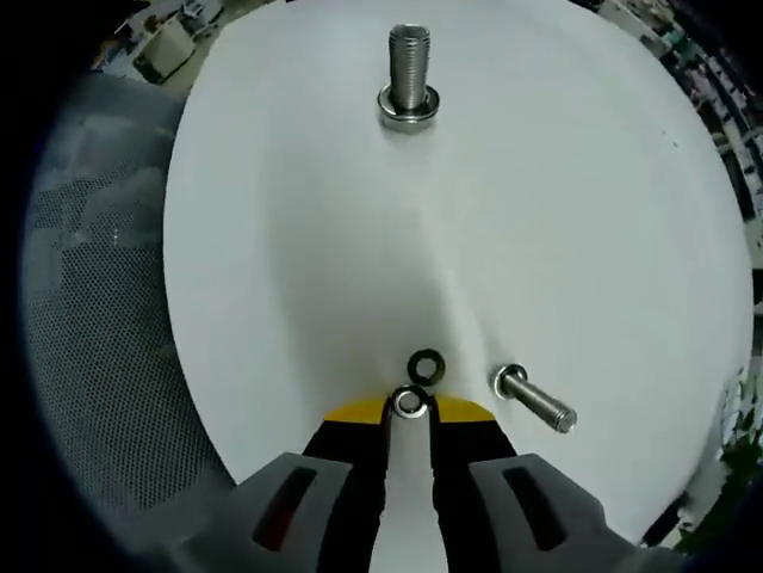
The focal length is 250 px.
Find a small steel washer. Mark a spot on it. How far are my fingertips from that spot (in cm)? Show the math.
Where the fingertips would meet: at (422, 389), depth ~ 12.8 cm
Small steel washer: at (425, 355), depth ~ 12.4 cm
Forward = object depth - fingertip depth = 12.4 - 12.8 = -0.4 cm
Right of the fingertips ~ 0.1 cm
Down from the fingertips ~ -2.0 cm
Distance = sqrt(forward**2 + right**2 + down**2) = sqrt((-0.4)**2 + 0.1**2 + (-2.0)**2) = 2.0 cm
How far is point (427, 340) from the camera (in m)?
0.126
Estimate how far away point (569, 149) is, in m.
0.136
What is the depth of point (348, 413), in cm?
8.4
